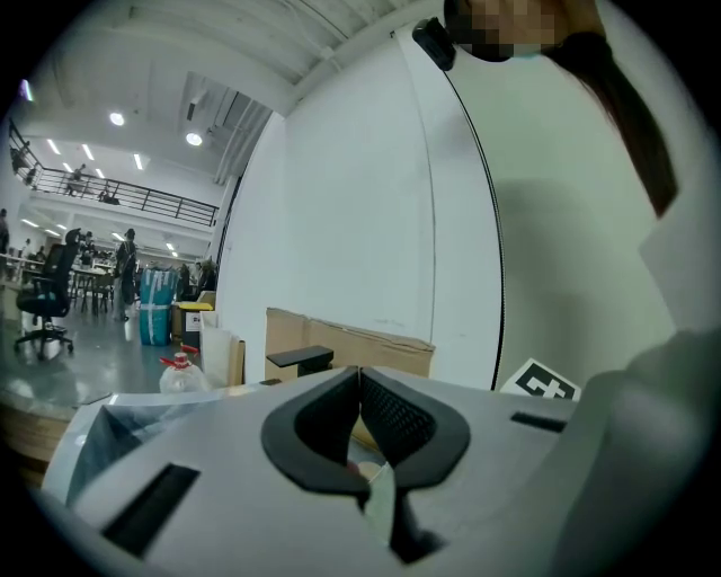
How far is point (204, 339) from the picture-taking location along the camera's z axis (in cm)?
81.6

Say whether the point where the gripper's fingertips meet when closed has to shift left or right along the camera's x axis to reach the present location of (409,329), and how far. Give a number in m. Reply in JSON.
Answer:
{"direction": "right", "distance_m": 0.074}

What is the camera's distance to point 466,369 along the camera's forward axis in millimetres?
195

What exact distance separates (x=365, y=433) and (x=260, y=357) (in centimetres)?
60.0

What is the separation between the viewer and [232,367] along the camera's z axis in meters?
0.86

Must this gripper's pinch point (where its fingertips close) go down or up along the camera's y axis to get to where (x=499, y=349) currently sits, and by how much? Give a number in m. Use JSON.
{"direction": "down", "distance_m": 0.030}

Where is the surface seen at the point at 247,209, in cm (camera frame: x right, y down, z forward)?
(-95.9, -64.9, 122.7)

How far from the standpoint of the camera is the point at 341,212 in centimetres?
41.8

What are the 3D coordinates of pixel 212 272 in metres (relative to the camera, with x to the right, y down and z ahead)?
(-3.680, -0.316, 3.462)

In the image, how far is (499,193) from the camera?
0.18m

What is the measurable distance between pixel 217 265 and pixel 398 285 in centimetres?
515.0

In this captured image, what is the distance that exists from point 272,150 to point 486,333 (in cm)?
179.2

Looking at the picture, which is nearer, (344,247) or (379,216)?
(379,216)

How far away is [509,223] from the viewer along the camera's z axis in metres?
0.18

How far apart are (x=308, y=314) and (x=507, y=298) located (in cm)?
44.0

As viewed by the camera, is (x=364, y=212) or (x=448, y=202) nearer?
(x=448, y=202)

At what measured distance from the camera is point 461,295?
0.22 m

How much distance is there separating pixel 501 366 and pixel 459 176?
0.951 feet

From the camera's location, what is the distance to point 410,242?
0.28 meters

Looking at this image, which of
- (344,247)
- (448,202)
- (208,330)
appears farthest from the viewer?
(208,330)

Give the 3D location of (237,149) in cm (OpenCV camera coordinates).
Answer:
(-372.6, -414.0, 365.6)

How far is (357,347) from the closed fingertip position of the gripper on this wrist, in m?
0.20

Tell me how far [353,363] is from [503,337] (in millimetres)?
249

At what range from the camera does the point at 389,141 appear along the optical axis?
34.1 cm

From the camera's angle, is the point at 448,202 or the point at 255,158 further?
the point at 255,158

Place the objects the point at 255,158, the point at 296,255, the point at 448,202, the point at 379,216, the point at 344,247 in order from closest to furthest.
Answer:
the point at 448,202, the point at 379,216, the point at 344,247, the point at 296,255, the point at 255,158

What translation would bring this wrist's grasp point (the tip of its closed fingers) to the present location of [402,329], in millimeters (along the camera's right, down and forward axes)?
(65, 22, 164)
